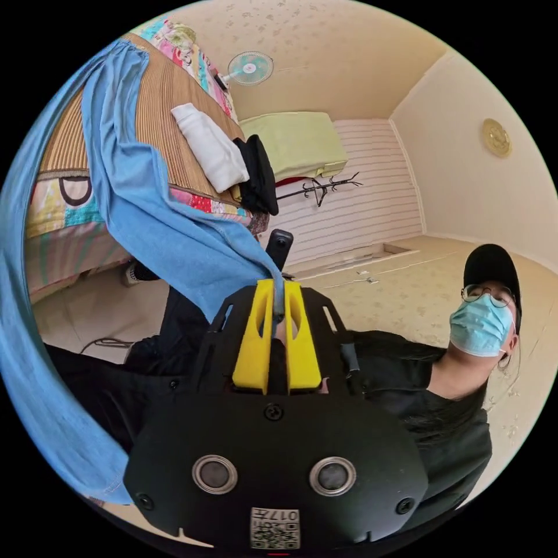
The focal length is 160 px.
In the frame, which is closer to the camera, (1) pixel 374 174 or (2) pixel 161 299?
(2) pixel 161 299

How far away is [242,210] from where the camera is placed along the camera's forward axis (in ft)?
3.037

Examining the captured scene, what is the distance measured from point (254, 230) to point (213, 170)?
66.6 cm

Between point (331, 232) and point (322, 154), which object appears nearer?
point (322, 154)

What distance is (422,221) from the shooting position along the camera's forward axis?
2.469 m

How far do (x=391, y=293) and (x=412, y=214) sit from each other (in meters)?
2.601

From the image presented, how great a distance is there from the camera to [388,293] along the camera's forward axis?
1.203 meters

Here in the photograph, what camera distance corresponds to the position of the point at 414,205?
240.7cm

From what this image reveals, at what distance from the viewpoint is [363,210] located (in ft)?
8.705

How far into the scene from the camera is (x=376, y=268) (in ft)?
5.905

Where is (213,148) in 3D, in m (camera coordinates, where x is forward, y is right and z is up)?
(0.502, -0.281, 0.565)

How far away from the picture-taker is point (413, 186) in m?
2.282

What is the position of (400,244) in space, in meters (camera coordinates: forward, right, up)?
(2.365, 2.067, 0.716)

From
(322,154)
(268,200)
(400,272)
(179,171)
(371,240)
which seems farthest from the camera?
(371,240)

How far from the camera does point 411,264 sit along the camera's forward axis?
150.8 cm

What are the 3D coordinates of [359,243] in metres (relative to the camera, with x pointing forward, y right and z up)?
(2.887, 1.489, 0.812)

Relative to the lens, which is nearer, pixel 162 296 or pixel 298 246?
pixel 162 296

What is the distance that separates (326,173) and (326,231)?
1.057 meters

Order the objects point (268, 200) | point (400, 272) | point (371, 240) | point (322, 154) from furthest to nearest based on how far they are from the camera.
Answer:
point (371, 240), point (322, 154), point (400, 272), point (268, 200)

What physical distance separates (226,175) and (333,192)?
2619 mm

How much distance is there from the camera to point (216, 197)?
0.650 meters

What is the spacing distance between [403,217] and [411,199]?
1.471 feet

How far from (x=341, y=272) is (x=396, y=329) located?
1.334m
